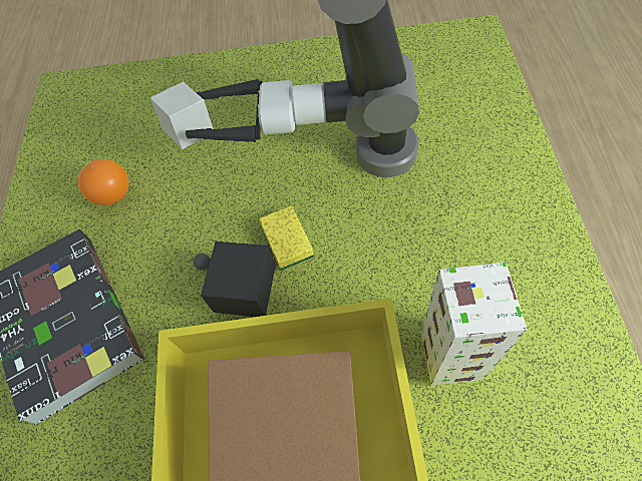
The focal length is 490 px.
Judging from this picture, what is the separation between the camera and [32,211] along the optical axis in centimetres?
83.2

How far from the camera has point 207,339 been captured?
0.644 meters

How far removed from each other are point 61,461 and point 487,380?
559 millimetres

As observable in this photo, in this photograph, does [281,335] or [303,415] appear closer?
[303,415]

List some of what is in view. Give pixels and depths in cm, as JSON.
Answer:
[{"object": "book", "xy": [60, 328], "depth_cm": 68.5}, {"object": "box", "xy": [239, 279], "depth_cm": 66.4}]

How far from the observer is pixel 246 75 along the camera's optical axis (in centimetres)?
95.1

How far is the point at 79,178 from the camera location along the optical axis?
780 millimetres

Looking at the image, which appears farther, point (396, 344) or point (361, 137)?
point (361, 137)

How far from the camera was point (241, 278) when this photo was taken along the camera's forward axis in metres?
0.664

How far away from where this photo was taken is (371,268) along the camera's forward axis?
2.390 feet

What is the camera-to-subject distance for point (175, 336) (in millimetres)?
622

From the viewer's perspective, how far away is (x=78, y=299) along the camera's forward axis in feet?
2.314

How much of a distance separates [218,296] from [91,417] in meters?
0.235

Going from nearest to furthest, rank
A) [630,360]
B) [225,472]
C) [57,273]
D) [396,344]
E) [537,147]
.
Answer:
[225,472] → [396,344] → [630,360] → [57,273] → [537,147]

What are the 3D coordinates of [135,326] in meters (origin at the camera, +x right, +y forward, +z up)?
(-0.270, 0.715, -0.125)

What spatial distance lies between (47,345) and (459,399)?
22.01 inches

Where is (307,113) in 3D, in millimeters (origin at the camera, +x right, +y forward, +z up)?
(-20, 723, 187)

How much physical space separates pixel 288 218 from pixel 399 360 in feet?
0.927
